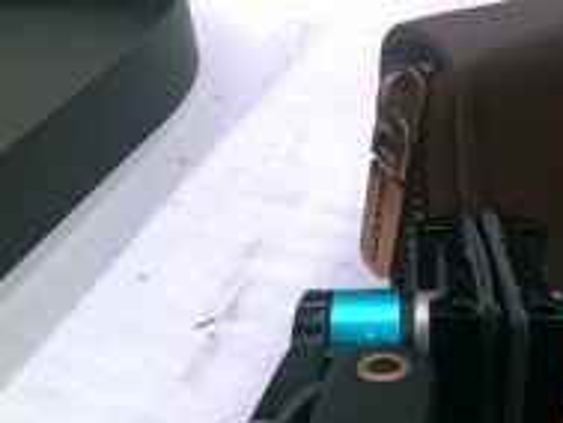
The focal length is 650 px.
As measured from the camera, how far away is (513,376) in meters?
0.08

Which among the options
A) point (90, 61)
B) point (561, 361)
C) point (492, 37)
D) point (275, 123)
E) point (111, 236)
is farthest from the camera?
point (90, 61)

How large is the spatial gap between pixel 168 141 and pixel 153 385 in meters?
0.10

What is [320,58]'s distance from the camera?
26.2cm

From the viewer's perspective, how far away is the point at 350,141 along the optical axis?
22.0 centimetres

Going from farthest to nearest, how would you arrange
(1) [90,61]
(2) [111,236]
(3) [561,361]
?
(1) [90,61]
(2) [111,236]
(3) [561,361]

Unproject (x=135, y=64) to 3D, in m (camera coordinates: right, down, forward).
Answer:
(-0.043, -0.045, 0.216)

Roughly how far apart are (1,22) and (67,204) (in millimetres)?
132

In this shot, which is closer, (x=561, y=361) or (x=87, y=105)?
(x=561, y=361)

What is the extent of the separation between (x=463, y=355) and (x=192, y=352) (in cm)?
9.6

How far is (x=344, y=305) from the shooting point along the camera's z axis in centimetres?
8.8

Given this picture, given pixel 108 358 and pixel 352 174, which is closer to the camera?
pixel 108 358

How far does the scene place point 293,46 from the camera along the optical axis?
0.888 feet

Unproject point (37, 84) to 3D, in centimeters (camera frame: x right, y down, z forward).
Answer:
(-8.5, -4.5, 26.0)

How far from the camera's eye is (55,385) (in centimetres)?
16.0

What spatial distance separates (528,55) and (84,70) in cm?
20.5

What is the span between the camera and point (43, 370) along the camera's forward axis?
164 millimetres

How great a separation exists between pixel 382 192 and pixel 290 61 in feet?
0.54

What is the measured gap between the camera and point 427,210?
3.97 inches

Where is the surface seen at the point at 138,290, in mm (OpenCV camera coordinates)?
(-36, 21, 180)

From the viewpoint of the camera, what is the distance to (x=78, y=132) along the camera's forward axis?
0.20 meters

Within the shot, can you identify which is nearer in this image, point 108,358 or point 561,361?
point 561,361

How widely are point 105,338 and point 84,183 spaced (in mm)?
57
